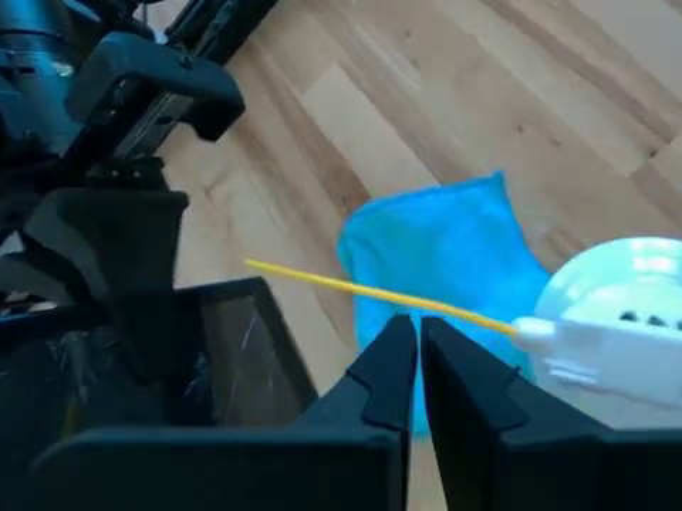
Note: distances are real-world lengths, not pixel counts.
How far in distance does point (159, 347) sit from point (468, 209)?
206mm

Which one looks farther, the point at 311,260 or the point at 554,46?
the point at 311,260

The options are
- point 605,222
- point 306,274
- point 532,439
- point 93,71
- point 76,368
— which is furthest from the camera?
point 306,274

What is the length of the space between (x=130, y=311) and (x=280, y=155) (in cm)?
25.8

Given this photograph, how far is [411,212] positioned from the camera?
0.302 metres

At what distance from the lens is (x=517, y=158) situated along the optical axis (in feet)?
1.008

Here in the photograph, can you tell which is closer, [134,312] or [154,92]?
[154,92]

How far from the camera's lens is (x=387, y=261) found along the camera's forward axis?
308mm

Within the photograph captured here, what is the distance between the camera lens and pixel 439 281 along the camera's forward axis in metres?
0.305

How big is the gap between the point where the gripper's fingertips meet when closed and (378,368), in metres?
0.036

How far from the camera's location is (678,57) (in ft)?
0.860

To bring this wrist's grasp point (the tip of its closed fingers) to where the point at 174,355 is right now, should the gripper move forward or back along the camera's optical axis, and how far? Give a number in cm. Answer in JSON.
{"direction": "forward", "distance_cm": 9.2}

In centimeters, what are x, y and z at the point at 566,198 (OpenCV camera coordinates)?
(14.6, -3.7, 28.7)

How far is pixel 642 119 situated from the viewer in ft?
0.880

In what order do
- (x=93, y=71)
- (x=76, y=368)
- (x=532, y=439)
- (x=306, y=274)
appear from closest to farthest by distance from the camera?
(x=532, y=439)
(x=93, y=71)
(x=76, y=368)
(x=306, y=274)

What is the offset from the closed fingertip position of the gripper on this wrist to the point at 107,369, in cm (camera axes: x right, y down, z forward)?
(-10.8, 2.4, 7.4)

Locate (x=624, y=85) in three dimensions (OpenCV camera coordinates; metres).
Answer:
(0.179, -0.107, 0.275)

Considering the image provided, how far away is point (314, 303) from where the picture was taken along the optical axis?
381 millimetres

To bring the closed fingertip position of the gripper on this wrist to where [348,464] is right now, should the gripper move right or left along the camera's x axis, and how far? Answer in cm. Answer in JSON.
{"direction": "left", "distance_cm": 1.9}

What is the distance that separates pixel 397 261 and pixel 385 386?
0.788ft

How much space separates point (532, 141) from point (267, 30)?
280 mm

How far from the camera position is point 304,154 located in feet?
1.327

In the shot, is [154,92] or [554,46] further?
[554,46]

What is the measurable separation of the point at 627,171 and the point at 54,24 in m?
0.311

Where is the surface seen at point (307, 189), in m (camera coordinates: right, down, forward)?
(-0.028, -0.056, 0.398)

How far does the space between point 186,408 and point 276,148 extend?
0.277 metres

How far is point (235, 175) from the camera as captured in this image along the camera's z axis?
0.445m
